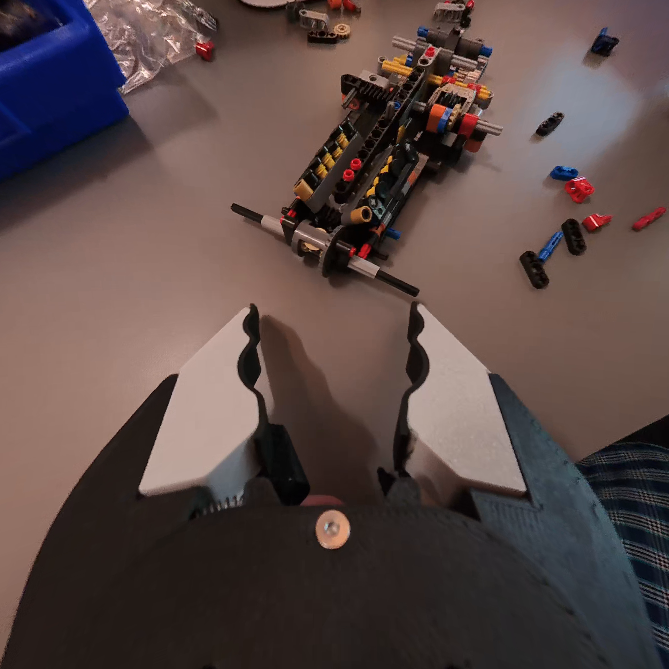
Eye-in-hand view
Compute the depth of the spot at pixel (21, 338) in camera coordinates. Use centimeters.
15.3
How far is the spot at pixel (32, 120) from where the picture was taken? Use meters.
0.157
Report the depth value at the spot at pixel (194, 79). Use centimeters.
21.0
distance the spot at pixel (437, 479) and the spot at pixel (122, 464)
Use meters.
0.072
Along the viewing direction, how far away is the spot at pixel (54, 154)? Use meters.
0.189
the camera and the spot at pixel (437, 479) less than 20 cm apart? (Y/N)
Y.
